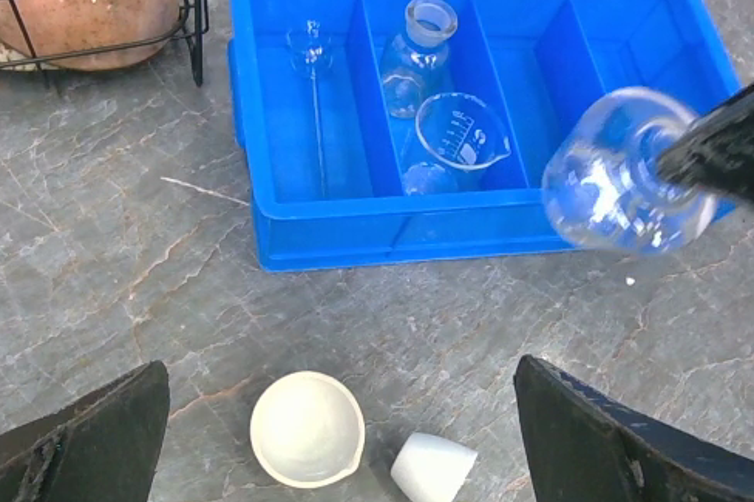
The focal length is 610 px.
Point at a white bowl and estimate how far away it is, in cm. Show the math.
Location: (306, 420)
Edges: (307, 373), (307, 487)
Size in pixels = 487 - 373 = 114 px
Real size ~ 6.4 cm
Depth = focal length * real size / size in pixels = 610 * 6.4 / 114 = 34.2 cm
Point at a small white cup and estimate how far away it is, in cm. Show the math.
Location: (430, 467)
Edges: (413, 501), (446, 440)
Size in pixels = sqrt((446 - 413)**2 + (501 - 440)**2) = 69 px
Real size ~ 3.8 cm
Depth = focal length * real size / size in pixels = 610 * 3.8 / 69 = 33.6 cm
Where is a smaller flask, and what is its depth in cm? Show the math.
Location: (417, 53)
Edges: (385, 50), (445, 64)
Size in pixels = sqrt((445 - 385)**2 + (64 - 50)**2) = 62 px
Real size ~ 4.2 cm
Depth = focal length * real size / size in pixels = 610 * 4.2 / 62 = 41.3 cm
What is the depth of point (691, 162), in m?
0.234
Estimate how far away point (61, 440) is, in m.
0.096
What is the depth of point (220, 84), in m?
0.441
